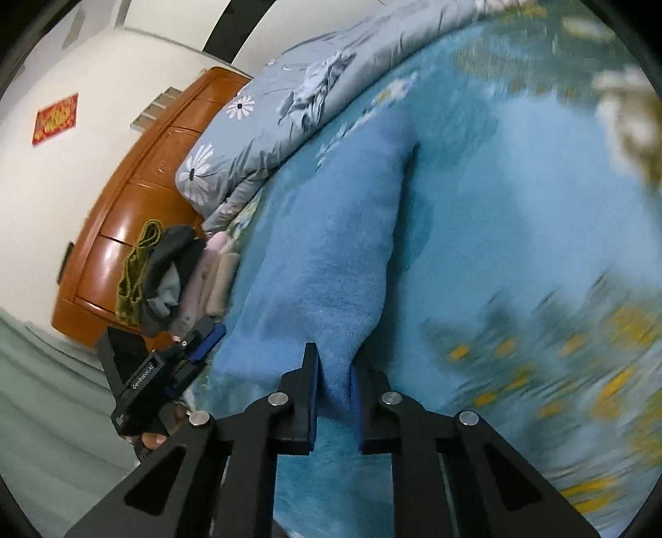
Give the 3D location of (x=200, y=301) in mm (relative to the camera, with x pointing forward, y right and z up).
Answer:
(465, -260, -32)

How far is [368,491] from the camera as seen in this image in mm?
111

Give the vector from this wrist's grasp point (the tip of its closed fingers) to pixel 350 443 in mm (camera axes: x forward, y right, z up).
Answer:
(10, 12, -64)

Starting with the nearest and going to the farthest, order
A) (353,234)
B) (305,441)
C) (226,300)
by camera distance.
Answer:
(305,441) → (353,234) → (226,300)

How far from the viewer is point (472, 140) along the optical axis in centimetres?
14.5

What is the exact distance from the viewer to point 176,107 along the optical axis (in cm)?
94.3

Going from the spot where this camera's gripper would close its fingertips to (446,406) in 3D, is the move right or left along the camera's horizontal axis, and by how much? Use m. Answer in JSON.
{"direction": "right", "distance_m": 0.056}

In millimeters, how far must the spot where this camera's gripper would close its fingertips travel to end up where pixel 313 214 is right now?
86

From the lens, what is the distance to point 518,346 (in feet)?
0.288

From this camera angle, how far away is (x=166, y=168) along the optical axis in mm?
877

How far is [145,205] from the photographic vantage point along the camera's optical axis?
81.2 cm

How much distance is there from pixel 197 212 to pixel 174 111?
0.682m

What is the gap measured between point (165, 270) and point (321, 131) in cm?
41.5

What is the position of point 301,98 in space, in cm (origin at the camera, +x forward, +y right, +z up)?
(46.3, -6.5, 42.5)

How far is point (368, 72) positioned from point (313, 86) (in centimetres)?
14.4

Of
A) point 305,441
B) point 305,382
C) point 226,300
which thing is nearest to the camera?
point 305,441

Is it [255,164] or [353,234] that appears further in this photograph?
[255,164]

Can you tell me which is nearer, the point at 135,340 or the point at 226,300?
the point at 135,340

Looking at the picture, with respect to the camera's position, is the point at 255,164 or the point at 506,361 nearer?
the point at 506,361

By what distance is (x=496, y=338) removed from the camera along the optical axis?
9.8 cm

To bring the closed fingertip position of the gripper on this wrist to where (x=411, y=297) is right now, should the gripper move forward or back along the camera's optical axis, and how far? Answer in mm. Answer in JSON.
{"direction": "forward", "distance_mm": 20}

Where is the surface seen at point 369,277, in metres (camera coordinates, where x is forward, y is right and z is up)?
(0.127, 0.020, 0.004)

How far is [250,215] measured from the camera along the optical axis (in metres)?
0.666

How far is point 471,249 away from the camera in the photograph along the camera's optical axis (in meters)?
0.126

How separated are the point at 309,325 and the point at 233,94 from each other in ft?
5.277

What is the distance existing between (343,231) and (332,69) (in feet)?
1.644
